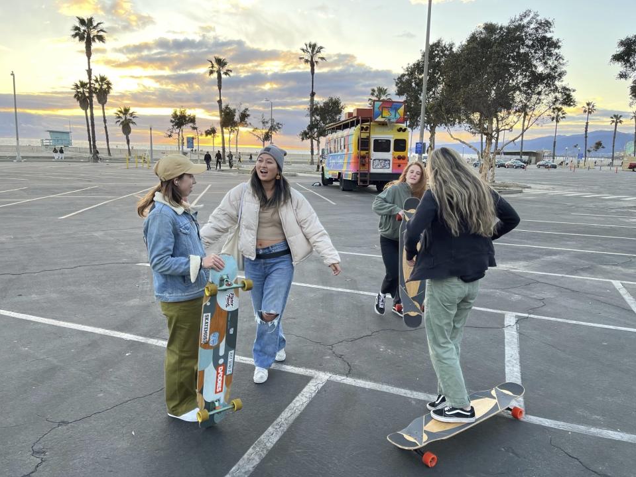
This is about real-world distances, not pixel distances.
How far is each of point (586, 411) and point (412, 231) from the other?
2025mm

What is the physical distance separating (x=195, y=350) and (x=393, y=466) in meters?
1.51

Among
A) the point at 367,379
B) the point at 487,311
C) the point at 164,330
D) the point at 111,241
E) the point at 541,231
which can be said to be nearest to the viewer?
the point at 367,379

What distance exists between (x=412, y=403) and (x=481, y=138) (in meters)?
35.9

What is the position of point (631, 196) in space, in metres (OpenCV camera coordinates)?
(16.66, -2.22, 23.93)

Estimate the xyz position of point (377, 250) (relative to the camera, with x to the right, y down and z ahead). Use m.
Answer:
(1.18, 0.24, 9.02)

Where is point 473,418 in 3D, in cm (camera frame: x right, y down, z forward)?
(104, 121, 302)

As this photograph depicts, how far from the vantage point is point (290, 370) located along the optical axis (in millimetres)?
3997

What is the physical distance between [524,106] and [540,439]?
26.5 metres

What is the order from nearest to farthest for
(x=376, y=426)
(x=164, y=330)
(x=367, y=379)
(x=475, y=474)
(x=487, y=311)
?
(x=475, y=474) → (x=376, y=426) → (x=367, y=379) → (x=164, y=330) → (x=487, y=311)

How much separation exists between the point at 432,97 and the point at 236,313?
34692mm

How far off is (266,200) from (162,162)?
0.92 meters

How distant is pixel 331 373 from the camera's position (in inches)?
155

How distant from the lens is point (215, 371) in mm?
2967

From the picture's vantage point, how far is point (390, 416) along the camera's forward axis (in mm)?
3296

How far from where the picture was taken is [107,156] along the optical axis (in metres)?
73.0

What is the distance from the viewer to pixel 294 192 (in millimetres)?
3822

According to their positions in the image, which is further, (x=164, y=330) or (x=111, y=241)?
(x=111, y=241)

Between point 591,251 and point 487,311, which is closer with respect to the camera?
point 487,311

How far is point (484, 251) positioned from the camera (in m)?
2.94

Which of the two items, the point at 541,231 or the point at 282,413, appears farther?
the point at 541,231

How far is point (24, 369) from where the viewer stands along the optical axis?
3.85m

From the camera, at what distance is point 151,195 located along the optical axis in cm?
300
